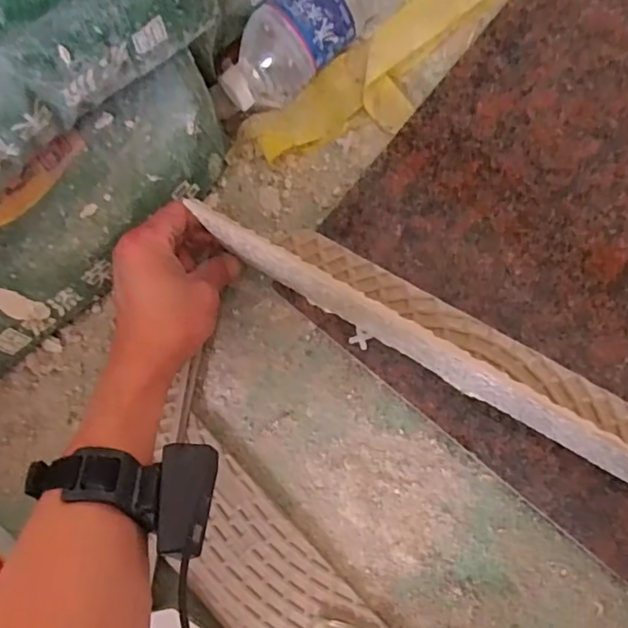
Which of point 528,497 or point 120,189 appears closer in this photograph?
point 528,497

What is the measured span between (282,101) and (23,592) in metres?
0.436

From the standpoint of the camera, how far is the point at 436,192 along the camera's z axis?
0.478 metres

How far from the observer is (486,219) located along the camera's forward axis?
464 millimetres

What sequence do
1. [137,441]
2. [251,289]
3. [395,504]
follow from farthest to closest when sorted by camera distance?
1. [251,289]
2. [395,504]
3. [137,441]

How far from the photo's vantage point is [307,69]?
1.656ft

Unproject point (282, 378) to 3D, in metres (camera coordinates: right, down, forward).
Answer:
(-0.025, 0.057, 0.481)

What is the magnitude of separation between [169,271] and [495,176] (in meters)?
0.266

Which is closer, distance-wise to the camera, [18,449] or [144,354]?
[144,354]

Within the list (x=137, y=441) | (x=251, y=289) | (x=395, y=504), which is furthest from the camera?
(x=251, y=289)

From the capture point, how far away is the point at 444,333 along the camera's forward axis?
440 millimetres

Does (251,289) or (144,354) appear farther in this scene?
(251,289)

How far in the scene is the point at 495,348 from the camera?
428mm

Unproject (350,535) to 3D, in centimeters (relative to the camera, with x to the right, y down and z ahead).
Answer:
(2.9, 17.8, 43.2)

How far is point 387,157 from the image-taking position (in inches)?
19.24

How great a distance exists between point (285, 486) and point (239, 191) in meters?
0.262

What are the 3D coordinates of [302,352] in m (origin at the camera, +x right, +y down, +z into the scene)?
(-0.009, 0.035, 0.481)

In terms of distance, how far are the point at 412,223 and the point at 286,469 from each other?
0.747 feet

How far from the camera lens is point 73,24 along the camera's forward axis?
364mm

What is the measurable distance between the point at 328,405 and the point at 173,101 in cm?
25.7

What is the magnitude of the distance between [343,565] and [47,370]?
31.5 centimetres

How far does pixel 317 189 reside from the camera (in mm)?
514

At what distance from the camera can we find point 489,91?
0.488 metres
